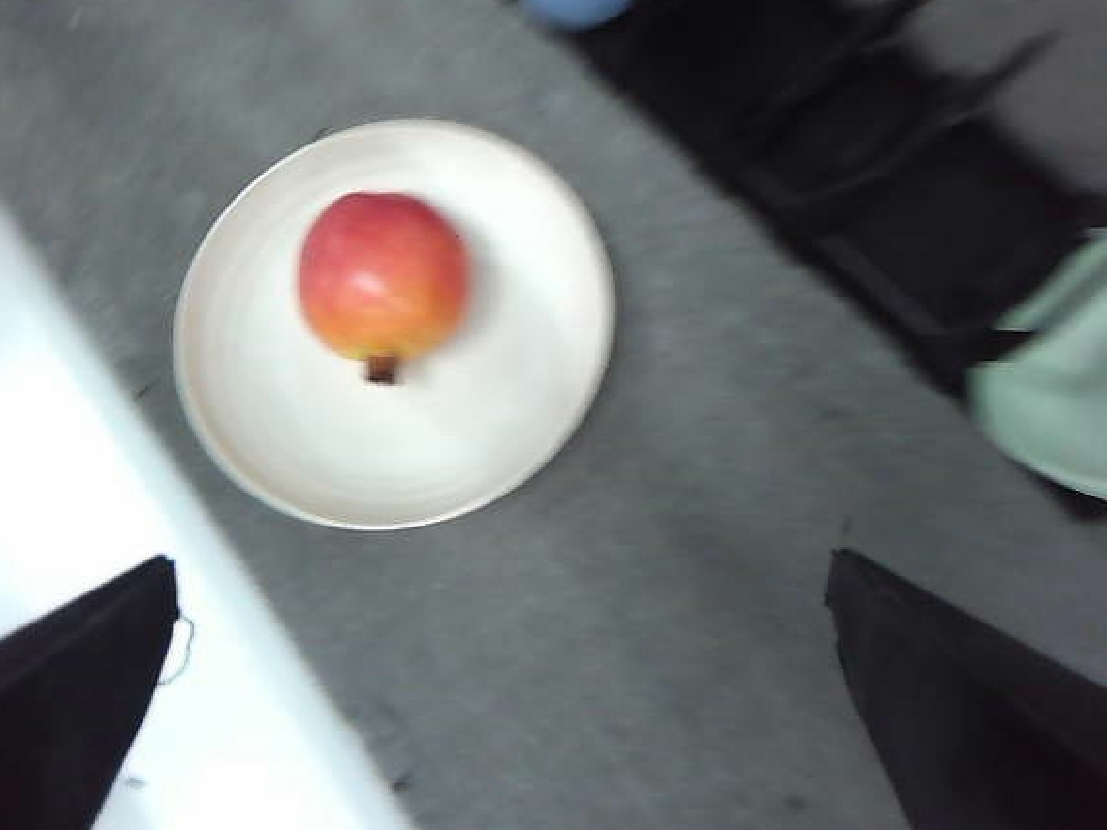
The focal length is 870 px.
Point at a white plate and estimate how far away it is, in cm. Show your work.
Location: (338, 450)
Opposite edges: (175, 324), (611, 324)
Apparent size = 611 - 175 = 436 px
Physical size: about 20.4 cm
Distance from the camera = focal length * physical size / apparent size = 870 * 20.4 / 436 = 40.7 cm
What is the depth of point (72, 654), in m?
0.095
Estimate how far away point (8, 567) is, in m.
0.407
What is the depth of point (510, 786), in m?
0.367
